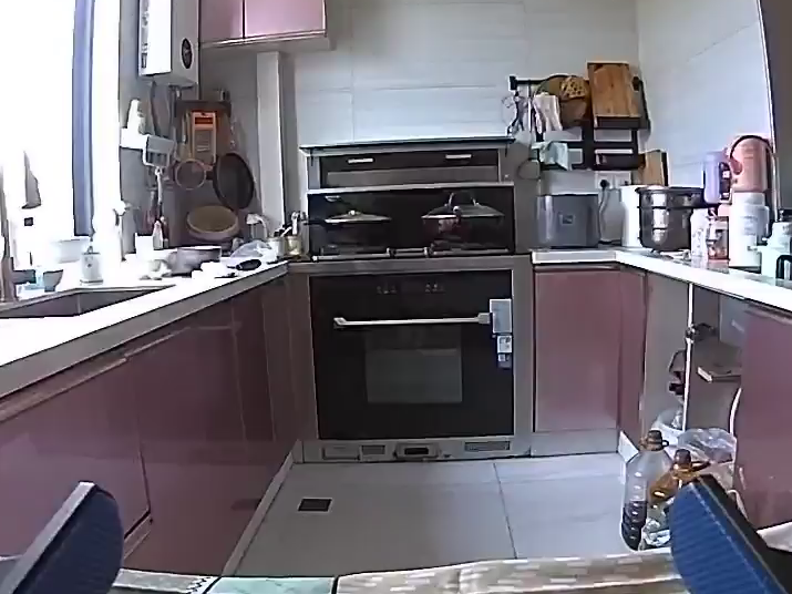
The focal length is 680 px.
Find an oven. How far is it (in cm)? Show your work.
Location: (418, 344)
Edge pixels: (310, 361), (531, 355)
Apparent span = √((531 - 310)² + (361 - 355)²) = 221 px
Real span ≈ 83.9 cm
Depth = focal length · real span / apparent span = 680 · 83.9 / 221 = 258.2 cm
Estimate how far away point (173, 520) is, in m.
1.332
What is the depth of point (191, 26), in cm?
263.5
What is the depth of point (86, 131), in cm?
230.0
